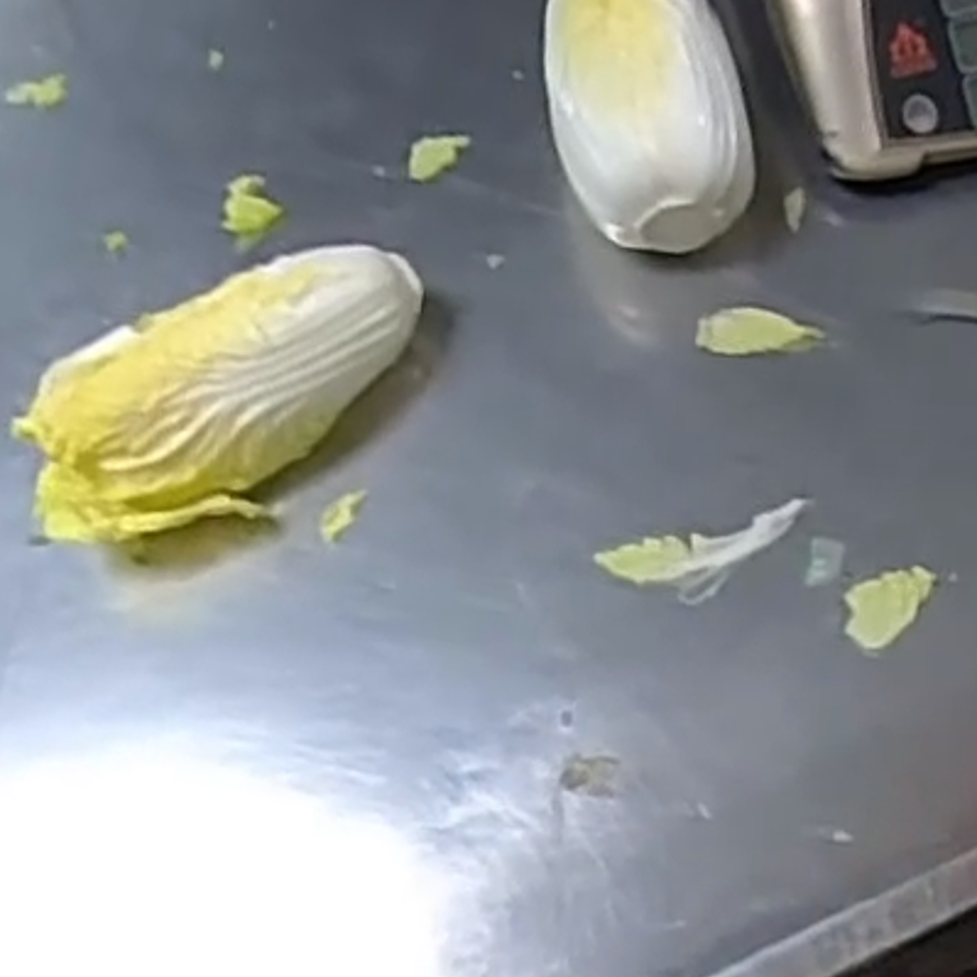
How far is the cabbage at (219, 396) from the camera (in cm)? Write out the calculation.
Edge pixels: (35, 500), (421, 313)
Real size ≈ 19.3 cm
Apparent size = √((421 − 35)² + (500 − 313)²) = 429 px
Focal length ≈ 1510 px
Depth = focal length × real size / apparent size = 1510 × 19.3 / 429 = 67.9 cm
